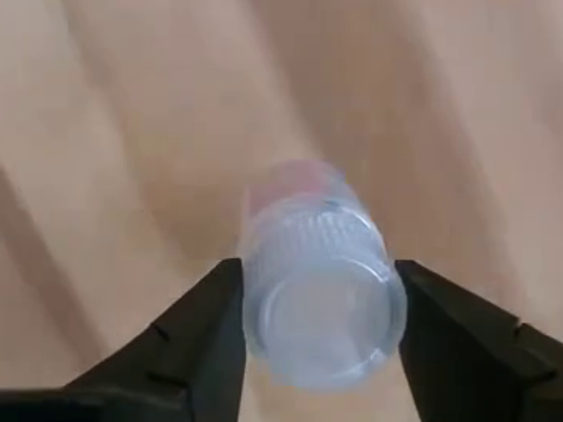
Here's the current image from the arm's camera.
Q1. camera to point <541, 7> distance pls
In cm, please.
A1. 15.5 cm.

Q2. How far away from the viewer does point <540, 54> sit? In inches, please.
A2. 6.2 in.

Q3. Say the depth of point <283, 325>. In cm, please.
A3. 9.0 cm.

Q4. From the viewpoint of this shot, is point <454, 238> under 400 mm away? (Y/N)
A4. Y.

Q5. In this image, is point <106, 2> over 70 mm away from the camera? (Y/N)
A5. Y.

